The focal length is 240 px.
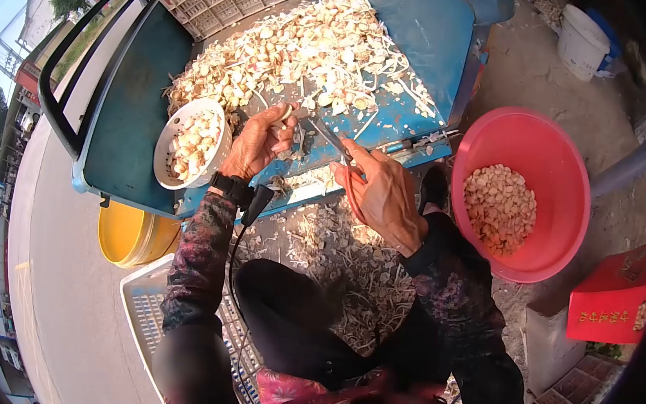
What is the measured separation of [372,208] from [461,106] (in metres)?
0.241

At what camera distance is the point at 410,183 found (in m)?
0.285

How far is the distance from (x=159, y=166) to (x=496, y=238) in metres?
0.884

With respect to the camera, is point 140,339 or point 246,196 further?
point 140,339

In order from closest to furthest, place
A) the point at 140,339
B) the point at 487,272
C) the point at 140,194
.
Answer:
the point at 487,272 < the point at 140,194 < the point at 140,339

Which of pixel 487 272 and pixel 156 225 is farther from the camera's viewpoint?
pixel 156 225

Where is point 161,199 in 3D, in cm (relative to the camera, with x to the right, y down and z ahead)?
(-35.9, 0.1, 45.3)

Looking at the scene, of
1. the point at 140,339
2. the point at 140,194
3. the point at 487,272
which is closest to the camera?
the point at 487,272

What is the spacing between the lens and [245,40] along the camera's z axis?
47.4 centimetres

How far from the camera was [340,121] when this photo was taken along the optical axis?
440 millimetres

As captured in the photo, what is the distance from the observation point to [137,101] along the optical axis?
409 millimetres

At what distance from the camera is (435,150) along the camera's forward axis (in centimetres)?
39.4

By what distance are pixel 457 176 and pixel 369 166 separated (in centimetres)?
24.2

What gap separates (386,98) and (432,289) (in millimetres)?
347

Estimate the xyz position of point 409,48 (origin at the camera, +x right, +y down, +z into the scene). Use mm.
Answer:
(200, -334, 430)

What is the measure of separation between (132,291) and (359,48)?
3.150 feet

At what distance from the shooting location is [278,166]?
17.41 inches

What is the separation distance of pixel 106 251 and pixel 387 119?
35.20 inches

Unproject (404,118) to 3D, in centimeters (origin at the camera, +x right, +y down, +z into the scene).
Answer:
(15.2, -14.9, 40.6)

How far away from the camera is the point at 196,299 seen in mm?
260

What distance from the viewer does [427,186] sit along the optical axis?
714 mm

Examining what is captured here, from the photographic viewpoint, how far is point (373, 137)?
410 millimetres

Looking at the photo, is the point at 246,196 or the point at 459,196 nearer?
the point at 246,196
